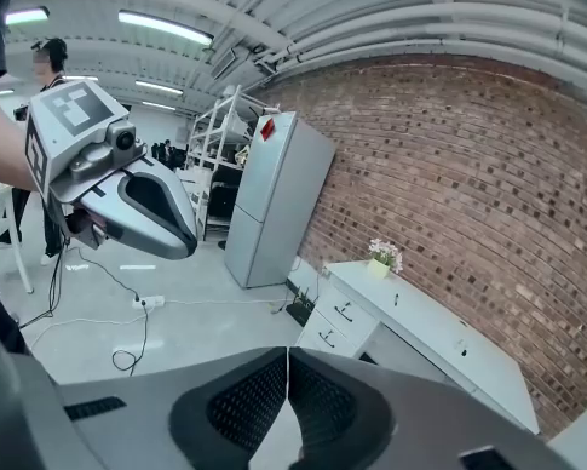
- Need the closer of the point at 369,242 and the point at 318,225 to the camera.
- the point at 369,242
- Give a pixel on a desk, and its distance along the optical axis in cm.
- 425,315, 71 centimeters
